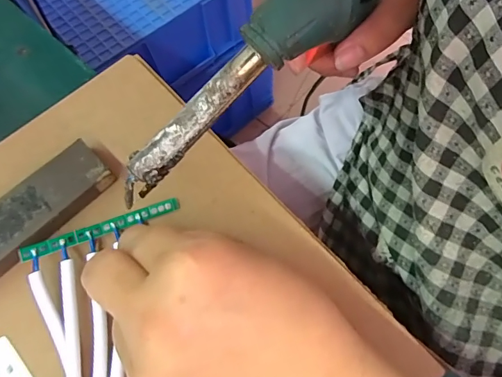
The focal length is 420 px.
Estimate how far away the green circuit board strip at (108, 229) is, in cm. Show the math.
Edges: (19, 257), (178, 203)
Real size ≈ 9.0 cm
Size in the image = √((178 − 19)² + (257 − 203)²) = 168 px
Depth = focal length × real size / size in the image = 420 × 9.0 / 168 = 22.5 cm
